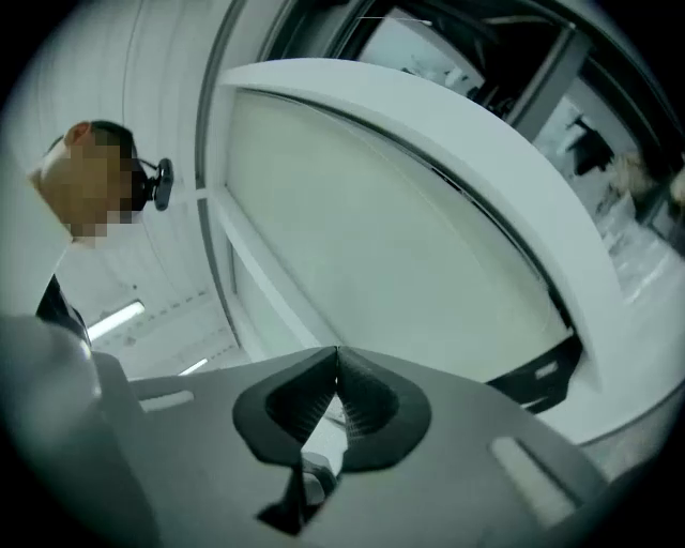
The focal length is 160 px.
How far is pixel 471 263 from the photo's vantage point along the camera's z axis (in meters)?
0.312

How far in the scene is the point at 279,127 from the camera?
0.517m

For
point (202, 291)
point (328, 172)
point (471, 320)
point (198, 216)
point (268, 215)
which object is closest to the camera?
point (471, 320)

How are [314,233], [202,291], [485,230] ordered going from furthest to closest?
1. [202,291]
2. [314,233]
3. [485,230]

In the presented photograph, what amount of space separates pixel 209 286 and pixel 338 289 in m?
2.174

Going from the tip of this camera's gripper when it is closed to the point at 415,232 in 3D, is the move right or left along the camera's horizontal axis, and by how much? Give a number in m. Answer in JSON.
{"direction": "right", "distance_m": 0.188}

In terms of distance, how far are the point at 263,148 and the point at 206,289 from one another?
238.8cm

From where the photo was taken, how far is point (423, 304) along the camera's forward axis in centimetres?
42.3

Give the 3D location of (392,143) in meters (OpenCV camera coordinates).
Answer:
(0.121, -0.301, 0.321)

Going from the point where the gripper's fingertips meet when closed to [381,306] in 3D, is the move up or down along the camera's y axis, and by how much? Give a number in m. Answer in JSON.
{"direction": "down", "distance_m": 0.074}

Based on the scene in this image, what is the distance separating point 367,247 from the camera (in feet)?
1.558

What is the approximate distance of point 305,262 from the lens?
0.708m

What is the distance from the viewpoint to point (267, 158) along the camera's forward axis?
630 mm

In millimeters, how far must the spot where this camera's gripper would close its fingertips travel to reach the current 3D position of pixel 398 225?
363

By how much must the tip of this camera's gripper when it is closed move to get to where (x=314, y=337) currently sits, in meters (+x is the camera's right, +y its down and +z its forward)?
(-0.121, 0.263, 0.592)

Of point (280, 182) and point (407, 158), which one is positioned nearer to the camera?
point (407, 158)

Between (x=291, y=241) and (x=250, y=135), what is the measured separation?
65.6cm

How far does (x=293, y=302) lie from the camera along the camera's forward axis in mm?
753

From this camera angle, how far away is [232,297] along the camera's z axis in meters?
2.164

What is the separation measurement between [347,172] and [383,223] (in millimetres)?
182

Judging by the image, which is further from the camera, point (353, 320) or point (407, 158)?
point (353, 320)

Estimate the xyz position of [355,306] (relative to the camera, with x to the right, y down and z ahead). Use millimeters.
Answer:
(53, 144, 601)

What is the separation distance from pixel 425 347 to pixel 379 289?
0.250 m

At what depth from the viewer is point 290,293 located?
77.3cm

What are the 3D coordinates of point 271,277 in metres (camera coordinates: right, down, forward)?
(-0.362, 0.046, 0.784)

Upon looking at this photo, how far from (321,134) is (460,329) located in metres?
0.716

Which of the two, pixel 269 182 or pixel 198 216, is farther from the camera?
pixel 198 216
